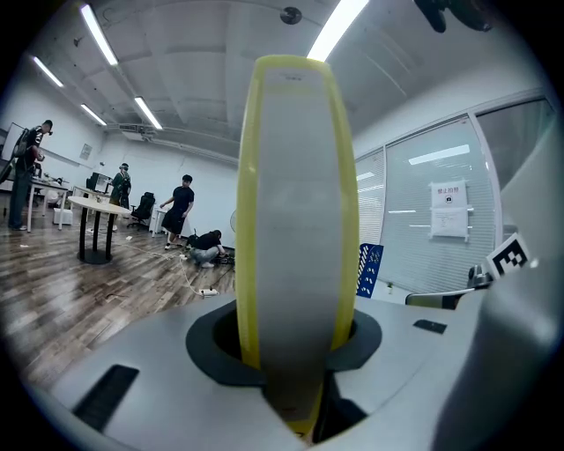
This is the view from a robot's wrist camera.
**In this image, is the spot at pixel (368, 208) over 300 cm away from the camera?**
no

